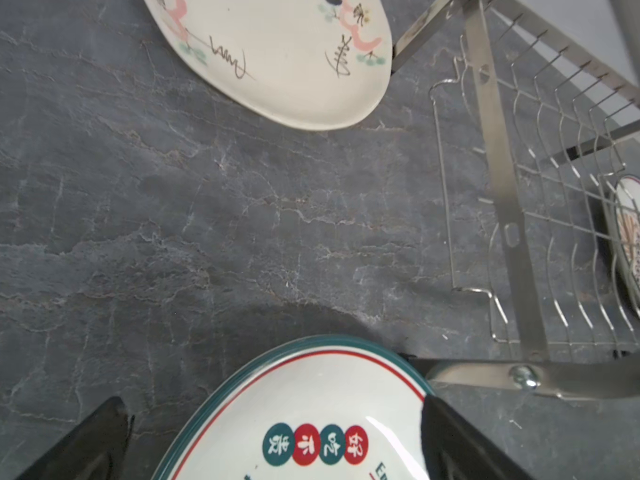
Quick sanity check: the spot at (247, 58) more than 40 cm out from the camera? Yes or no?
No
Depth reading at the spot at (197, 148) (cm)?
18.0 cm
I'd like the distance from the camera to the spot at (265, 250). Answer in cm.
19.1 cm
If I drew a straight line from the spot at (67, 196) to the spot at (247, 58), how long would it be (cm)?
13.7 cm
Where along the depth axis is the spot at (336, 244), counting from the camera (cm)?
22.1 cm
